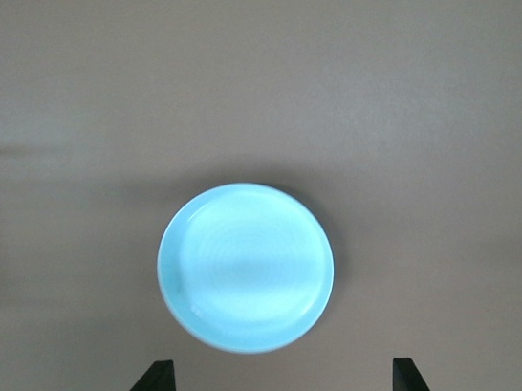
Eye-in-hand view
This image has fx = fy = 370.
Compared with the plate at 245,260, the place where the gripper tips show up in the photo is lower.
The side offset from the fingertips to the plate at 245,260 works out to 6 centimeters to the left.
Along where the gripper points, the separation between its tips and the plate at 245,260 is 24 centimeters.
